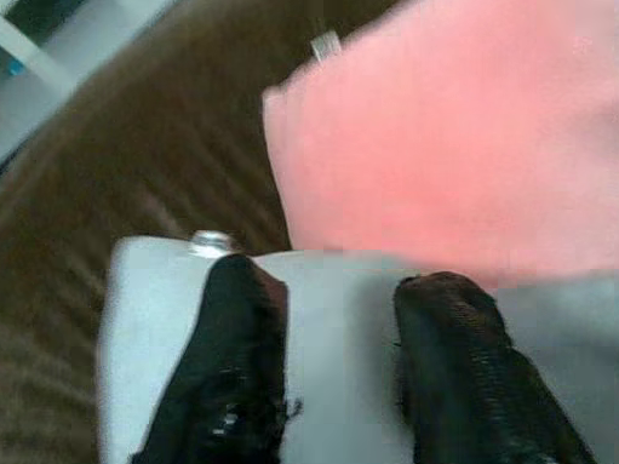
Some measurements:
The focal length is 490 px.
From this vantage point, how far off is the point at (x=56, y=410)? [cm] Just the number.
51.1
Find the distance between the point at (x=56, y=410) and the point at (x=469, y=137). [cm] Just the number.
49.4
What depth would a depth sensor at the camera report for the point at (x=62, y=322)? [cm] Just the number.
50.8
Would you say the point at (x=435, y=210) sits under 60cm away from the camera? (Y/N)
Y
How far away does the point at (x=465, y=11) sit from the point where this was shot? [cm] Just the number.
24.2
